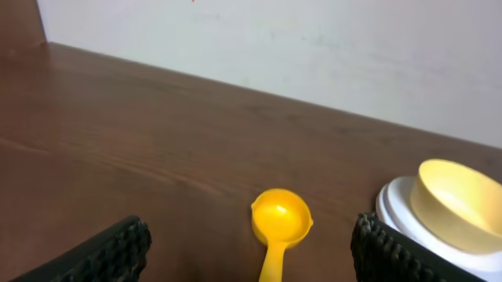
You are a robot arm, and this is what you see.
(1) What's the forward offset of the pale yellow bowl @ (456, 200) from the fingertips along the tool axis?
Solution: 193 mm
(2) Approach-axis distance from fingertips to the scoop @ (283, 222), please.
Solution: 153 mm
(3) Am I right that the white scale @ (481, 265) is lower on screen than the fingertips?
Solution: yes
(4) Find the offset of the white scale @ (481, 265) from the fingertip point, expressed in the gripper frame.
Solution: 247 mm to the right, 167 mm down, 115 mm forward
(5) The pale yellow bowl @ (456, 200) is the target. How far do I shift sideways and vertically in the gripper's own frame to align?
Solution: 267 mm to the right, 142 mm down
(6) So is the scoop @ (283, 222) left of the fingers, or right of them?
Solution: right
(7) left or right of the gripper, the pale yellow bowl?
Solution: right
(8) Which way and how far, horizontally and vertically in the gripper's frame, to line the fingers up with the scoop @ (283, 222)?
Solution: 36 mm to the right, 143 mm down
